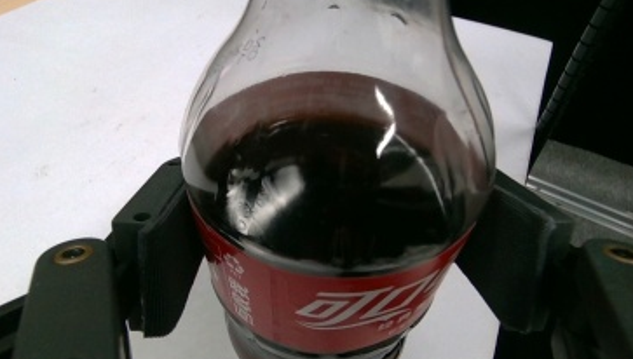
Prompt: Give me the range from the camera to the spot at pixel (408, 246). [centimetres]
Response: 6.7 cm

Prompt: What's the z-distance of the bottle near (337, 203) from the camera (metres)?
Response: 0.065 m

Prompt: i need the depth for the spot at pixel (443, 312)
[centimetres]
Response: 19.2 cm

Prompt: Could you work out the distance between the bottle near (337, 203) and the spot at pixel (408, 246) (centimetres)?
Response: 1.5 cm

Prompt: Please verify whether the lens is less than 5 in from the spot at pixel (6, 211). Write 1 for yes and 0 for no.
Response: 0

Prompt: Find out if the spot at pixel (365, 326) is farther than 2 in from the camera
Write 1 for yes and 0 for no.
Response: 1

